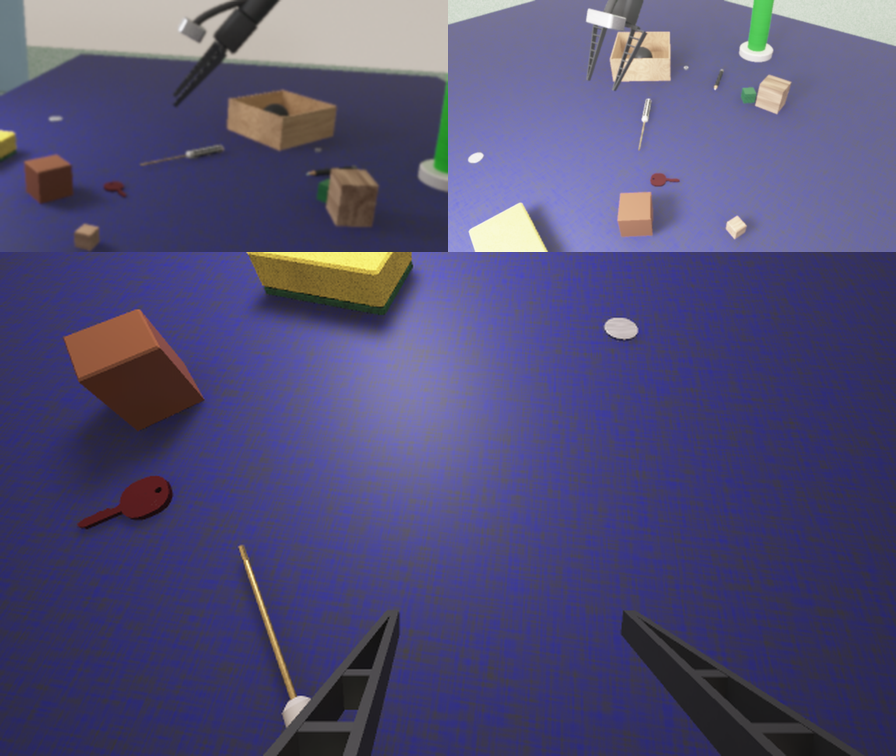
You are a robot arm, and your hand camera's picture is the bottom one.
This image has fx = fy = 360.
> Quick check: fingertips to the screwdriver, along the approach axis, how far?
Roughly 53 millimeters ahead of the tips.
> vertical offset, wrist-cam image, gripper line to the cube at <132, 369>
You need 93 millimeters up.
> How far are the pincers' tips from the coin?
Something like 263 millimeters.
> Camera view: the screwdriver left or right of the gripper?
Left, as far as I can tell.
